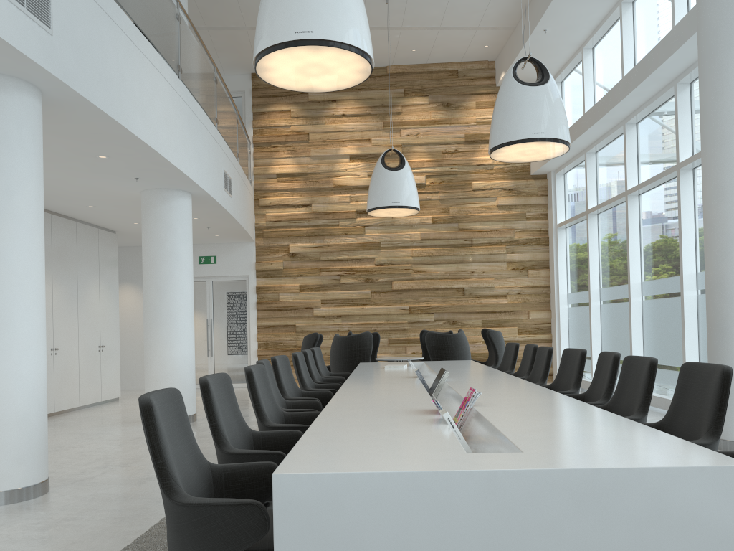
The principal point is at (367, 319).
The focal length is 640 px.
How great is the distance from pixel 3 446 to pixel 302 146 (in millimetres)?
10110

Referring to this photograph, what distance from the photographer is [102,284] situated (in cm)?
1111

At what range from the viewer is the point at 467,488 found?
200 centimetres

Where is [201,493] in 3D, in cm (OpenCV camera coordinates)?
(-67, 71, 258)

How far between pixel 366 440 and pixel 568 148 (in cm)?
535

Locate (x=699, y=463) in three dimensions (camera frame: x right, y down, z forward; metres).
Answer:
(1.06, 0.46, 2.02)

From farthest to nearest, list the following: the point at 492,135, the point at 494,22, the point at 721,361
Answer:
the point at 494,22 > the point at 492,135 > the point at 721,361

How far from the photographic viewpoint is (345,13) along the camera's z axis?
4320 mm

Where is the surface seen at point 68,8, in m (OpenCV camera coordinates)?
(-2.29, -2.38, 4.87)

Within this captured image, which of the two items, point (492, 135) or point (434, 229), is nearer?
point (492, 135)

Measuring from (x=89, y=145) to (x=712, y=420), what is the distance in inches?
235

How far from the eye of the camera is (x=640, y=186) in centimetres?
920

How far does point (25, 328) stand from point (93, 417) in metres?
5.05

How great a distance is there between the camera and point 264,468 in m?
2.74

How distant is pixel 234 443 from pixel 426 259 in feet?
33.8

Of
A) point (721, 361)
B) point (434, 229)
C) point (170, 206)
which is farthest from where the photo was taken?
point (434, 229)

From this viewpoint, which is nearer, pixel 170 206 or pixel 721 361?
pixel 721 361

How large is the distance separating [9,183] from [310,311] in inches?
353

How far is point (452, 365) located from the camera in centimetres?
744

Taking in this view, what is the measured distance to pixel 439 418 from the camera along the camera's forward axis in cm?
314

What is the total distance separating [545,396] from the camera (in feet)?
13.1

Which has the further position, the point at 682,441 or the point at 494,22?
the point at 494,22

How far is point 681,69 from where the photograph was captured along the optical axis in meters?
7.84
